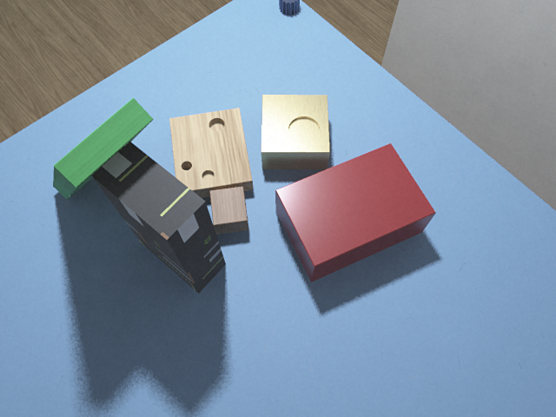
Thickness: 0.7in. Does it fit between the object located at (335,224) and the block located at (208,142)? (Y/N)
Y
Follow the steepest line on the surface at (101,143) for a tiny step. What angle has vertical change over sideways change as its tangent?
Around 34°
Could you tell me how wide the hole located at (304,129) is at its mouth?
Around 1.4in
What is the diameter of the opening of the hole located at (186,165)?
Around 0.5in
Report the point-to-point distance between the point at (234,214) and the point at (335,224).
Around 4.2in
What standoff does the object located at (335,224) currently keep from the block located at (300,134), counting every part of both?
Around 0.9in
